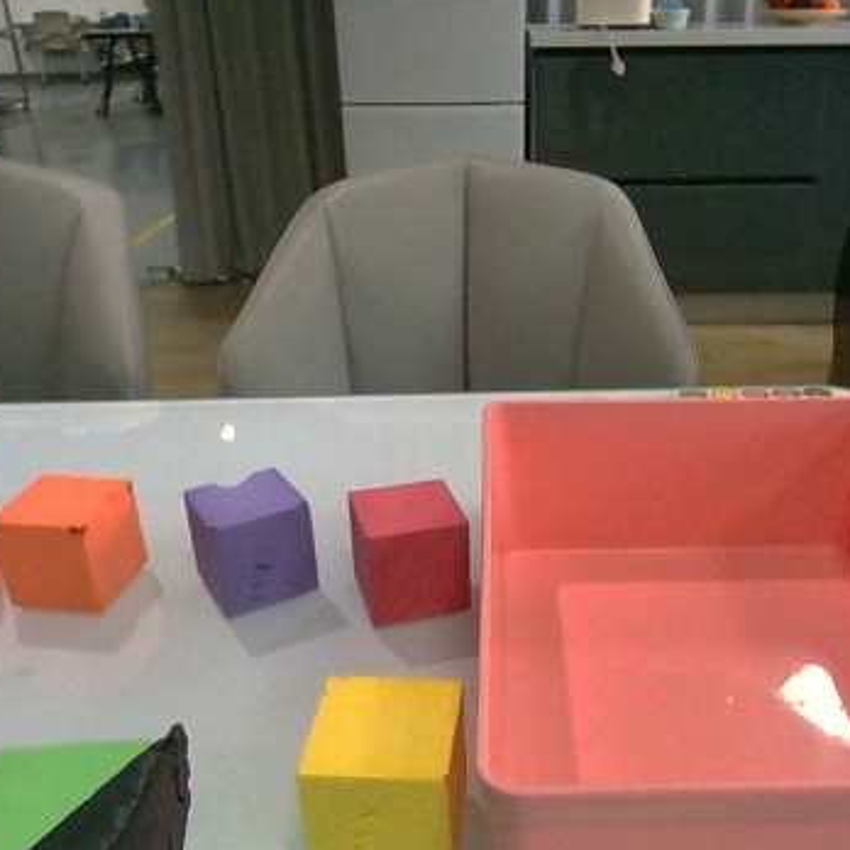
<question>How far forward along the gripper's pointing direction does the yellow cube near (382, 775) sit relative to the gripper's fingertips? No need to be exact.</question>
<answer>about 202mm</answer>
<question>Could you tell me how far to the left or right the yellow cube near (382, 775) is from the fingers? No need to be exact.</question>
<answer>44mm to the left</answer>
<question>From the gripper's perspective, how far above or below its aim is the yellow cube near (382, 775)? No need to be exact.</question>
<answer>199mm down</answer>
